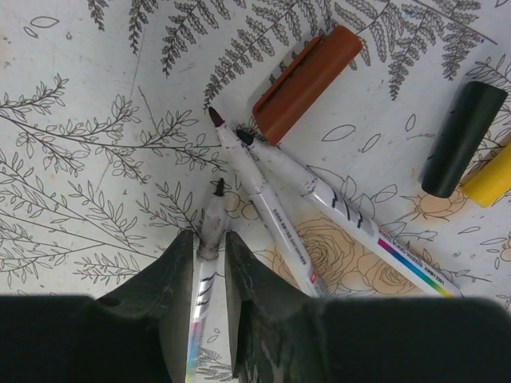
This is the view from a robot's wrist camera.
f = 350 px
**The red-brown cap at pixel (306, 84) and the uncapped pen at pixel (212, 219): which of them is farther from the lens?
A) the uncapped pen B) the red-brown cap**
A

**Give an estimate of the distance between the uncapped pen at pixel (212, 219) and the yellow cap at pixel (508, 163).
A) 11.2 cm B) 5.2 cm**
A

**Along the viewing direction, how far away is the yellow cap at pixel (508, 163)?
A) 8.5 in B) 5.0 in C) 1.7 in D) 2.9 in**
B

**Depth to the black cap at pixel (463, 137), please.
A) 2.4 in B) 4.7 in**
B

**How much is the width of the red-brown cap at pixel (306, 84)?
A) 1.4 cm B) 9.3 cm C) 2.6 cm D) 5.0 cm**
A

